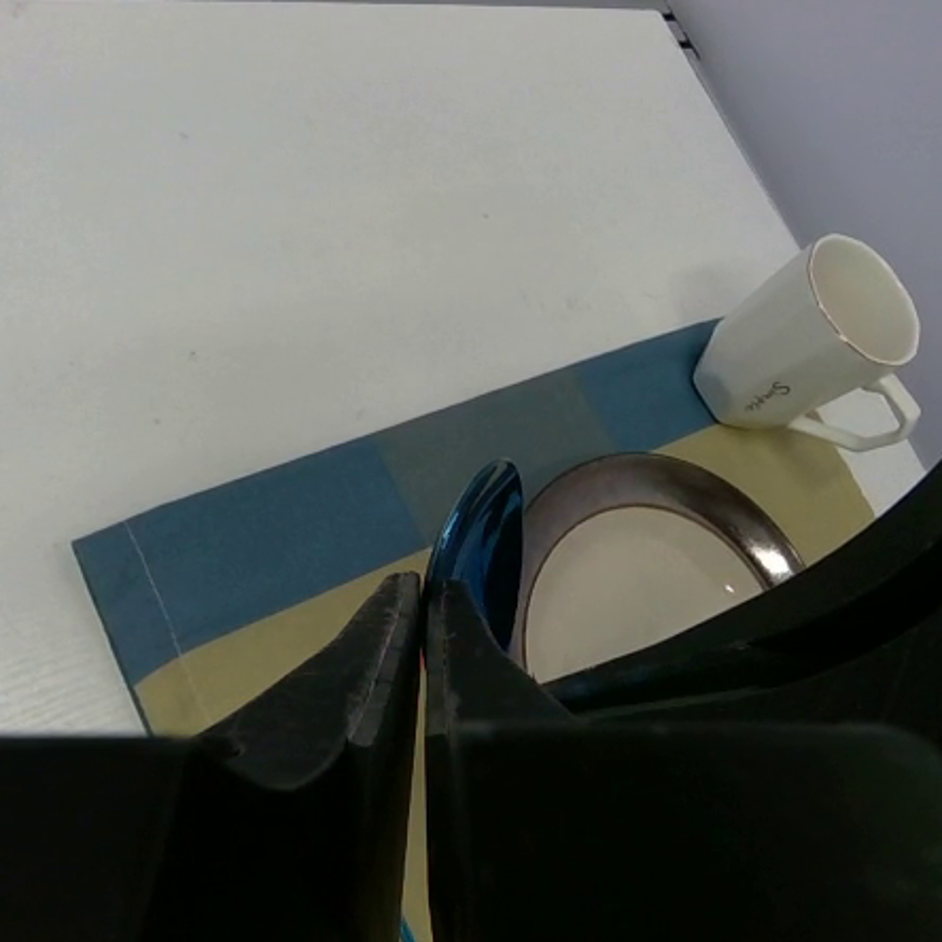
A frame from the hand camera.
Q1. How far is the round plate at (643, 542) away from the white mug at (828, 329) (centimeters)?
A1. 14.7

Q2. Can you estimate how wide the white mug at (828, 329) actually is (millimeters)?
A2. 102

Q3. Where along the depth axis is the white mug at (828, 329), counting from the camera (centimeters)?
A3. 43.1

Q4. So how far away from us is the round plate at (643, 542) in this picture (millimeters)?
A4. 451

